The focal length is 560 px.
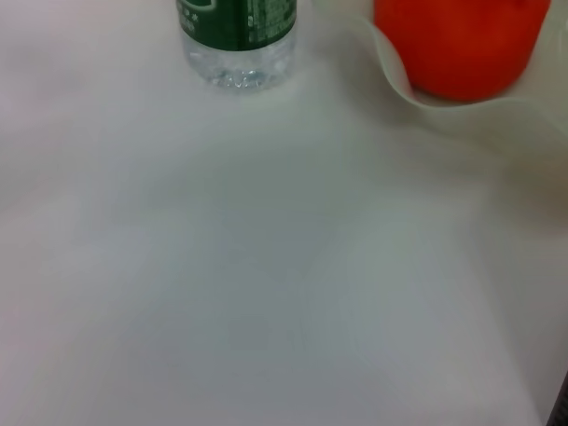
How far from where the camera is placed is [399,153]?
0.905ft

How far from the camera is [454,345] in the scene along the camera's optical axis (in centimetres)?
22.1

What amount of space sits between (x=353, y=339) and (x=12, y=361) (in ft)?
0.428

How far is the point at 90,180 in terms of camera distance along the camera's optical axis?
0.267 meters

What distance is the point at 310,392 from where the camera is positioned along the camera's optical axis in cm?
21.0

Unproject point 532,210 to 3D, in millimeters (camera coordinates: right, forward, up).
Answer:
(113, 257, 1)

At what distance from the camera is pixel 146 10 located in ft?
1.105

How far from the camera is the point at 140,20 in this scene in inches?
13.06

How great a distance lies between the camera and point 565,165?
0.250m

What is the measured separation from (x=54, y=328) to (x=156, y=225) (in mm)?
59

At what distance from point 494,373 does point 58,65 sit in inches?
10.39

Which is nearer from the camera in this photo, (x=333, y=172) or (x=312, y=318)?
(x=312, y=318)

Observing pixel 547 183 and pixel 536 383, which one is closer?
pixel 536 383

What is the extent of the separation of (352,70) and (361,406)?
0.181m

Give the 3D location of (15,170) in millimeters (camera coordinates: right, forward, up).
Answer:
(-126, 270, 20)

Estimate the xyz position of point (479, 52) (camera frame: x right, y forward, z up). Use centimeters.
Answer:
(9.0, 26.2, 7.4)

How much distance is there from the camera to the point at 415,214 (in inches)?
10.06

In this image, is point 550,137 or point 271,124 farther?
point 271,124

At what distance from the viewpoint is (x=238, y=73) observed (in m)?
0.284

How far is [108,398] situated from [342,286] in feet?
0.327

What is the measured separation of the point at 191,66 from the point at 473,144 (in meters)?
0.152
